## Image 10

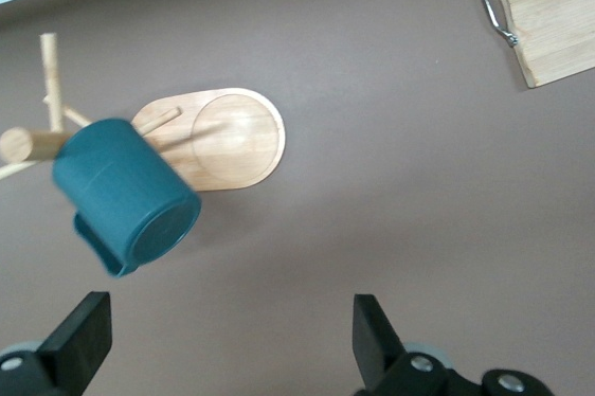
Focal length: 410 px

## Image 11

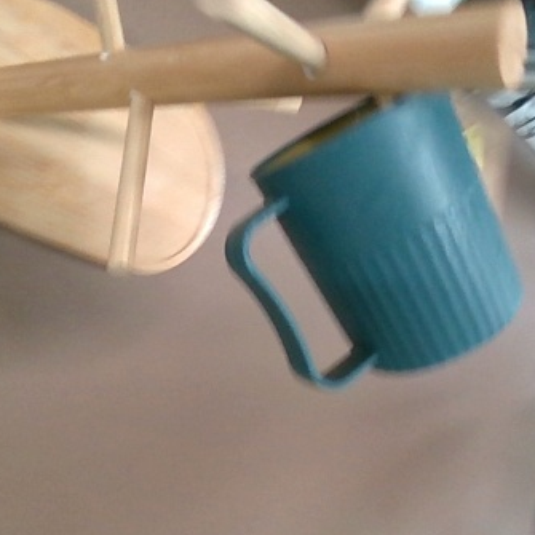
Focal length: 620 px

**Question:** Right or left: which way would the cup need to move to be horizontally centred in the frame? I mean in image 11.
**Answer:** left

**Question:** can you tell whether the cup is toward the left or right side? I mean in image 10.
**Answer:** left

